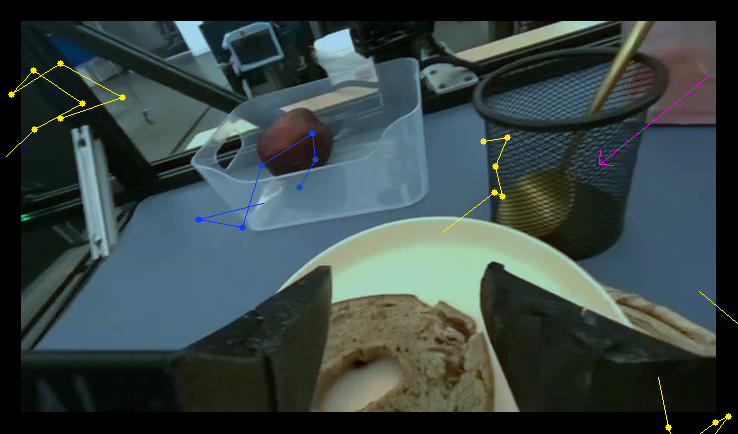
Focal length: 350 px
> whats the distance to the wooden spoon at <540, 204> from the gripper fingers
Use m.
Approximately 0.121 m.
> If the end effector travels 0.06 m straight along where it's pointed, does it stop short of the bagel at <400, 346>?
No.
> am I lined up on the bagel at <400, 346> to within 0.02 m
No.
